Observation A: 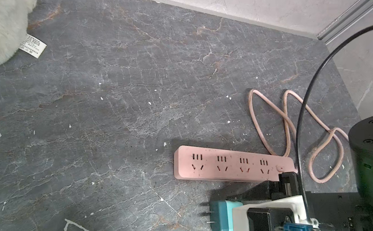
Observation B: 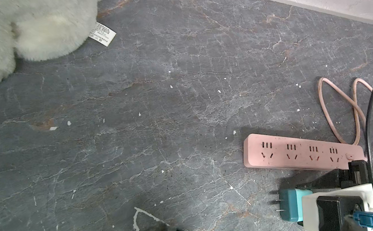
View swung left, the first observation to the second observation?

Yes.

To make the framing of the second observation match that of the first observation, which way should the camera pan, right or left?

Right.

